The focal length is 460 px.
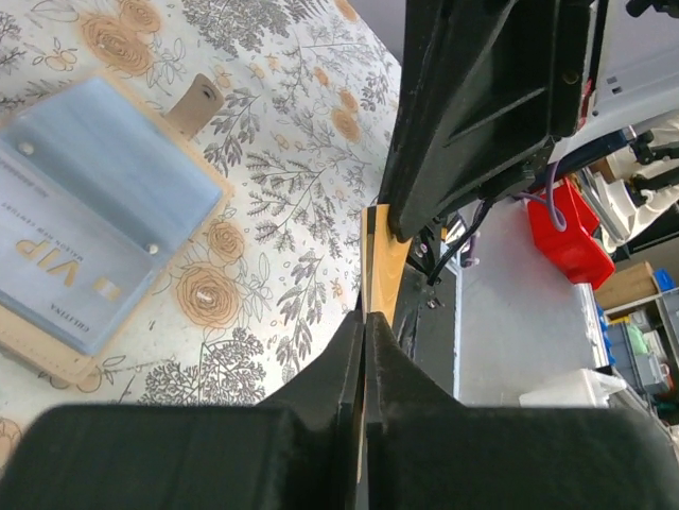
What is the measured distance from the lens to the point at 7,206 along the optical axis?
0.712 feet

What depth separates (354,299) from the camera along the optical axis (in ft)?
1.186

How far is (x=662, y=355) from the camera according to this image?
349.2 centimetres

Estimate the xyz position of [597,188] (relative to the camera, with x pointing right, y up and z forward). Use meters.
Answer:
(0.742, 0.191, 1.253)

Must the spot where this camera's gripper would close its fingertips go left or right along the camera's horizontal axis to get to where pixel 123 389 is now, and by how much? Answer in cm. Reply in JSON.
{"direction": "left", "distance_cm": 10.9}

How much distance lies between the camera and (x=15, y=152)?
230 millimetres

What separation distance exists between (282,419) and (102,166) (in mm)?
263

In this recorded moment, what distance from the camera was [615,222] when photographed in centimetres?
124.1

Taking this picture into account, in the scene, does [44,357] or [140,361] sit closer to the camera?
[44,357]

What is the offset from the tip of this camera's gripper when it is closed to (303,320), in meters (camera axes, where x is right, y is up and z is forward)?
(-0.033, -0.024, 0.165)

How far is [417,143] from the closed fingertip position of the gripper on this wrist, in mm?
59

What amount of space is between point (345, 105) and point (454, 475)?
0.480 m

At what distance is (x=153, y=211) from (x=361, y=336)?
0.189 metres

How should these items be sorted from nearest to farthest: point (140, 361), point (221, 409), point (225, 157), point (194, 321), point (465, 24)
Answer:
point (221, 409) → point (465, 24) → point (140, 361) → point (194, 321) → point (225, 157)

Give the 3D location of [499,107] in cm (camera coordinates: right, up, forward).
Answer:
(5.7, 5.2, 15.9)

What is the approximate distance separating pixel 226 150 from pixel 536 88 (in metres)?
0.227

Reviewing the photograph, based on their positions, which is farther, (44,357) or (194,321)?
(194,321)

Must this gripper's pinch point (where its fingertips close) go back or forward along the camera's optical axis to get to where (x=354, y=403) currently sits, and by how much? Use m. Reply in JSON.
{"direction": "back", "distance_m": 0.070}

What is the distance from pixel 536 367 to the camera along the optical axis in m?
0.552

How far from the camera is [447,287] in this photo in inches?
18.35

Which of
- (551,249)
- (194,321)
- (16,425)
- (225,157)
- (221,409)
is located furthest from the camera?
(551,249)

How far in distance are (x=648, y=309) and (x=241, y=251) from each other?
4.452 meters

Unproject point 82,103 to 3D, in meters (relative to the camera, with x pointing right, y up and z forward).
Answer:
(-0.143, 0.085, 0.265)

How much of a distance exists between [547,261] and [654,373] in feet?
11.072

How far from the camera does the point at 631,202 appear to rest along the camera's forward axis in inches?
50.30

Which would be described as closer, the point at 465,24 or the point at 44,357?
the point at 465,24

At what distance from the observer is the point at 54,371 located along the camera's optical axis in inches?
7.95
